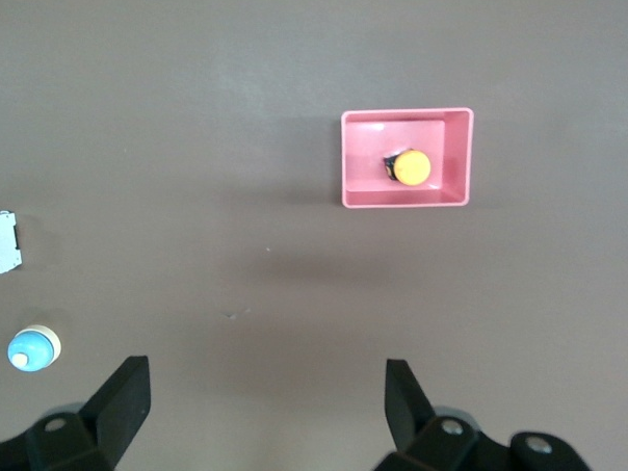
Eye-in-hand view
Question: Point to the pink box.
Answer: (368, 185)

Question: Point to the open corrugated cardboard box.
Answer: not in the image

